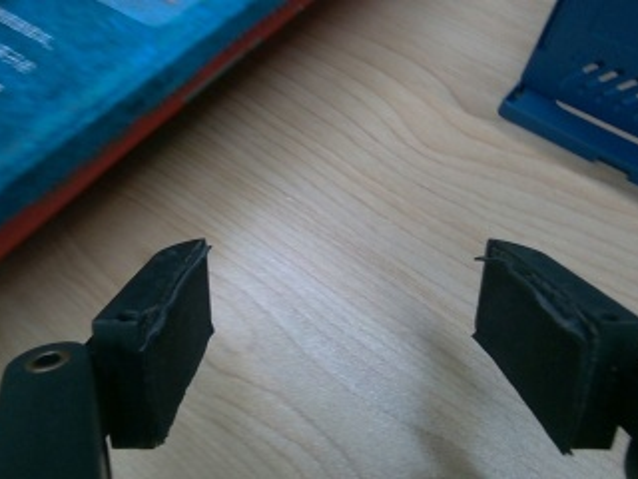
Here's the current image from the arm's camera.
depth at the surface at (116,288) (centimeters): 13.0
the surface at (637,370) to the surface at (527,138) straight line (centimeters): 11.4
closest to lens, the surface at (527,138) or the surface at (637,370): surface at (637,370)
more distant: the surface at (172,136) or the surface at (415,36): surface at (415,36)
